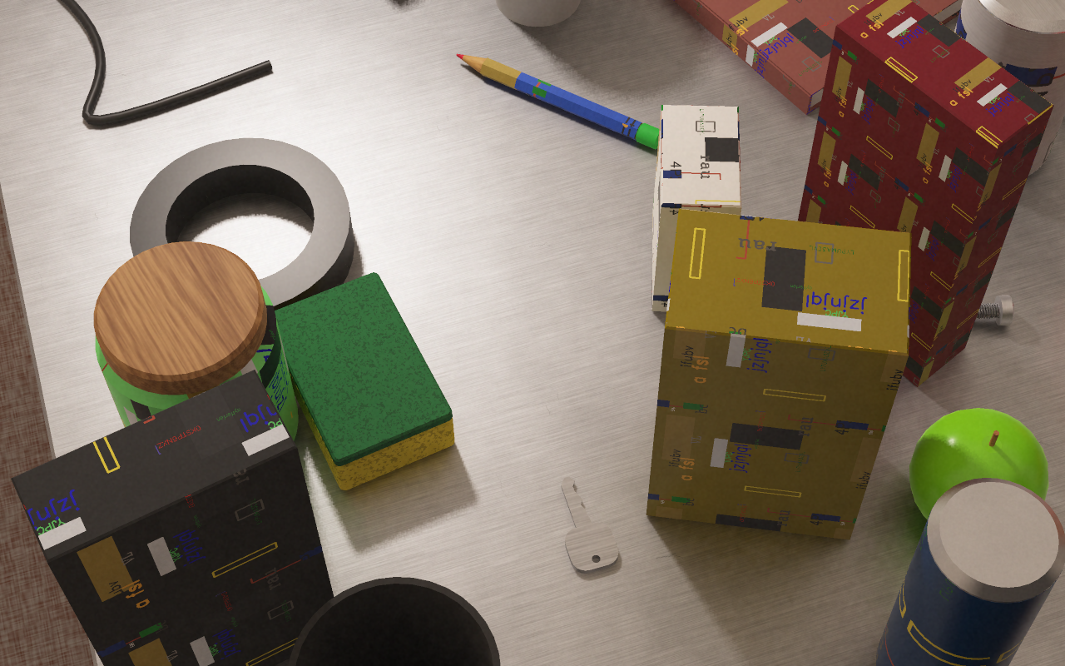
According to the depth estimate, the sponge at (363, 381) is 82 cm from the camera.
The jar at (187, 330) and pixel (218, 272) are 3 cm apart.
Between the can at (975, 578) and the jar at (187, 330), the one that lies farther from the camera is the jar.
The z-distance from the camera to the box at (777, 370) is 70 cm.
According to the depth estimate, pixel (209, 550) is 67 cm from the camera.
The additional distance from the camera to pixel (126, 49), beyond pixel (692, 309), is 30 cm.
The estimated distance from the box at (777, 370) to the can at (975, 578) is 11 cm.
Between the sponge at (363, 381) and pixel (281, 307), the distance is 7 cm.
